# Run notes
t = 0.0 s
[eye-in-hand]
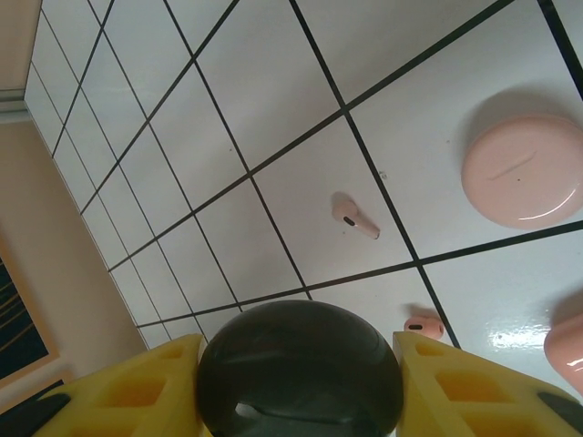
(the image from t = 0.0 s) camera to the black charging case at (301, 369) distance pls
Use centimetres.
Depth: 8 cm.
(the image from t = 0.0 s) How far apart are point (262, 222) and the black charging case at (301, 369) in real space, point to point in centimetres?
Just about 22 cm.
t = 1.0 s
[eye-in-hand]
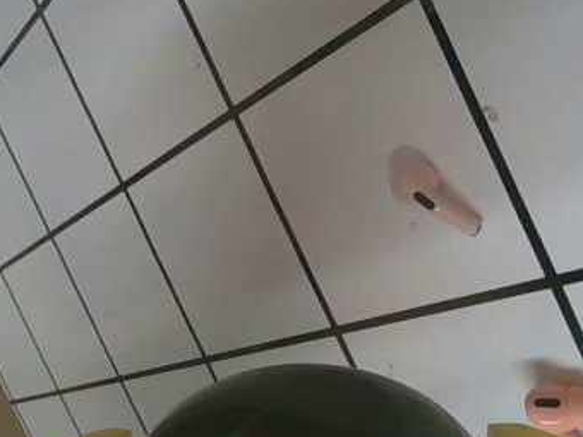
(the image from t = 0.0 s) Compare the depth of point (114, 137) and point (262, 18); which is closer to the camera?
Point (262, 18), it seems.
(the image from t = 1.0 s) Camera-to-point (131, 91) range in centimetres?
Its depth is about 32 cm.
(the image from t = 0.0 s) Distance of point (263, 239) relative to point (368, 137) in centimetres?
Around 13 cm, point to point.
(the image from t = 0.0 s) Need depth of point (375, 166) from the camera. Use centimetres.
Estimated at 21 cm.
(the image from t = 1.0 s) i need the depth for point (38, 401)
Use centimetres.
Approximately 53 cm.
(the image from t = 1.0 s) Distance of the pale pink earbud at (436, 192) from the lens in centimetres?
I'd say 22 cm.
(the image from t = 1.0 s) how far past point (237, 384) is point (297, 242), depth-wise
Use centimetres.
19 cm more distance.
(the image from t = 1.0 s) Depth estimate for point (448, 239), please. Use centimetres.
23 cm.
